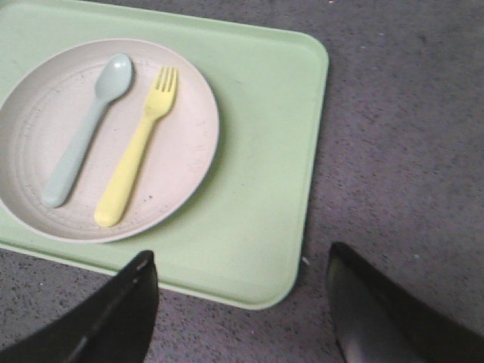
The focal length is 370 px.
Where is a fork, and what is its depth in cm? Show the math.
Pixel: (136, 159)
Edges: (103, 227), (174, 68)
Size in pixels = √((174 − 103)² + (227 − 68)²) = 174 px
Actual size ≈ 16.4 cm
Distance from the camera = focal length × actual size / size in pixels = 370 × 16.4 / 174 = 34.9 cm
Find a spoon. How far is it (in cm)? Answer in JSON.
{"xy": [84, 129], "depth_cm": 34.0}
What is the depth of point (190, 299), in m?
0.290
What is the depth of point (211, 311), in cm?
28.6
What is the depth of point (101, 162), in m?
0.332
